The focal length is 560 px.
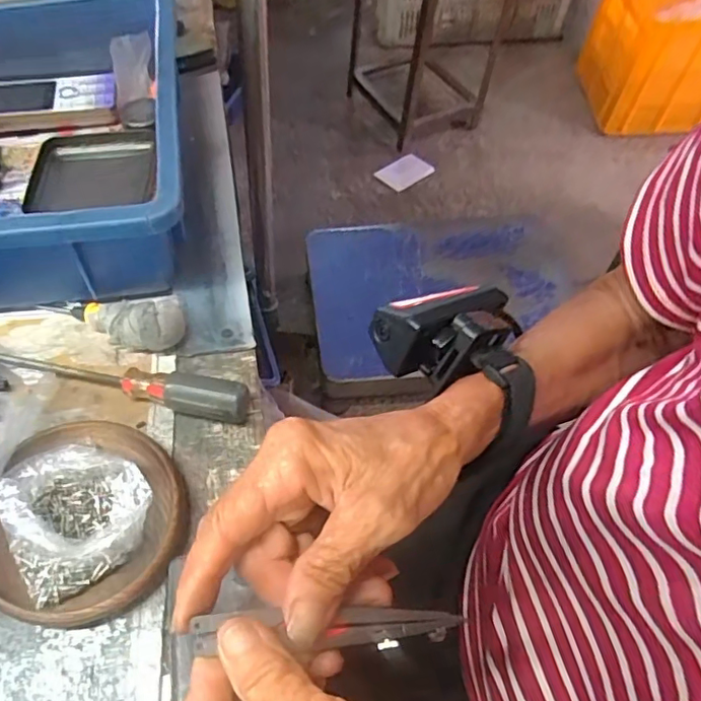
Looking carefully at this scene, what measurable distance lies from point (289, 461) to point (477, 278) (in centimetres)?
106.5

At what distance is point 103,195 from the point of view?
474 millimetres

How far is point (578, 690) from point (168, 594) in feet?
0.665

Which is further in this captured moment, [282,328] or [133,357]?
[282,328]

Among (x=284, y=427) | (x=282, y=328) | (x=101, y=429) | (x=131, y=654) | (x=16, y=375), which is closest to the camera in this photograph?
(x=284, y=427)

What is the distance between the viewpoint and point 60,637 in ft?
0.806

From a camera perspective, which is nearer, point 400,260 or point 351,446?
point 351,446

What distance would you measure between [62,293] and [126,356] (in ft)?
0.220

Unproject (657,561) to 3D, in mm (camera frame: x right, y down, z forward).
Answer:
(119, 86, 231)

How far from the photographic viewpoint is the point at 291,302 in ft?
4.194

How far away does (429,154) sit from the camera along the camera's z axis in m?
1.691

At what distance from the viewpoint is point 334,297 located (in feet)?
3.783

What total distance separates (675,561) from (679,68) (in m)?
1.661

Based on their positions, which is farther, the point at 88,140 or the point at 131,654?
the point at 88,140

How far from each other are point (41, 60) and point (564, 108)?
1708 mm

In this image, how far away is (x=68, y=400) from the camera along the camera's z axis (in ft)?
1.112

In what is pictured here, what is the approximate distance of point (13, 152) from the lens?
484 mm

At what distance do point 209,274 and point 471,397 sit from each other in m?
0.226

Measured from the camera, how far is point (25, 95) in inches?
20.73

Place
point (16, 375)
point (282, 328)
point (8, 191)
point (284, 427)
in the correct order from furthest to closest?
point (282, 328) > point (8, 191) > point (16, 375) > point (284, 427)

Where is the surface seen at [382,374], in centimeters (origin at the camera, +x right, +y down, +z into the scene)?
(4.9, 5.4, 102.9)

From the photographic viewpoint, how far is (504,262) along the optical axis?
123.1cm

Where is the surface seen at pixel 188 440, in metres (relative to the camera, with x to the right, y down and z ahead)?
(-0.100, 0.056, 0.328)
